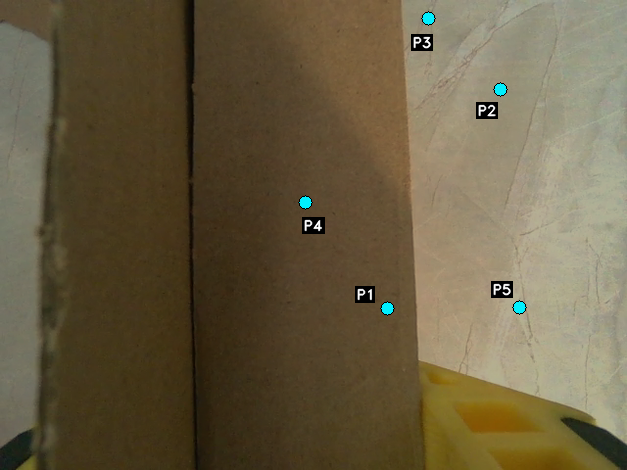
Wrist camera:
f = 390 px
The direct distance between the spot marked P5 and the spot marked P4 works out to 18.4 cm.
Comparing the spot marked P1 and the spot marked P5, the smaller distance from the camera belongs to the spot marked P1.
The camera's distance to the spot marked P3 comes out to 21.5 cm.
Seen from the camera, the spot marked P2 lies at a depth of 21.0 cm.
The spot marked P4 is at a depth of 6.5 cm.
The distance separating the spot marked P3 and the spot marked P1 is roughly 20.9 cm.
